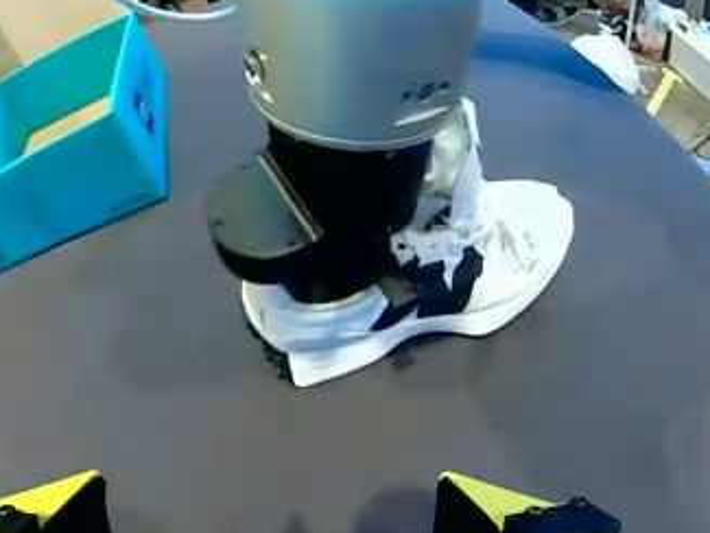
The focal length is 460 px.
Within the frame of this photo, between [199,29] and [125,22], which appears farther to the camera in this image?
[199,29]

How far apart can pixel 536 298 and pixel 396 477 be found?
0.193 metres

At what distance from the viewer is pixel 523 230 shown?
346 millimetres

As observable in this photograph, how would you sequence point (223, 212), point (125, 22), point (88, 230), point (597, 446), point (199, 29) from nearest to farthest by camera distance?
point (223, 212)
point (597, 446)
point (88, 230)
point (125, 22)
point (199, 29)

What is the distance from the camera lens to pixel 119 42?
0.654m

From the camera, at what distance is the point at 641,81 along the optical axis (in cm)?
175.4

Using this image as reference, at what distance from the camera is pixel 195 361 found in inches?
15.27

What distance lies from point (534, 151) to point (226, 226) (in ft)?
1.290

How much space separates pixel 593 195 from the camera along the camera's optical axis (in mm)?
445

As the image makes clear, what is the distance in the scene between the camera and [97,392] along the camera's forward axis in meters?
0.379

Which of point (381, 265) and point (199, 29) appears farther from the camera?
point (199, 29)

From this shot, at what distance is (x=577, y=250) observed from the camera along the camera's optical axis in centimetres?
40.8

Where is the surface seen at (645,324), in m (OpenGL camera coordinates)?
(0.265, -0.044, -0.355)

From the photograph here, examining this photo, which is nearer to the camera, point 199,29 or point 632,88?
point 199,29

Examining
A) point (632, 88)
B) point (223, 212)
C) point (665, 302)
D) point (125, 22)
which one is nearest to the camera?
point (223, 212)

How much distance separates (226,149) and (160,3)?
4.694ft

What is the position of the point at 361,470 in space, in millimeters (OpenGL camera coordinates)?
(9, -149, -318)

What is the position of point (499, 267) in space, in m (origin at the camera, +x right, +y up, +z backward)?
(0.111, 0.001, -0.344)

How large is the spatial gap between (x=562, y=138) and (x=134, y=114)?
50.5cm

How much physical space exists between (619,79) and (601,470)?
1.932 m

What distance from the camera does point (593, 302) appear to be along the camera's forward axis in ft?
1.231

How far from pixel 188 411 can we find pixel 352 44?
0.327m

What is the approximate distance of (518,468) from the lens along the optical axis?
11.98 inches
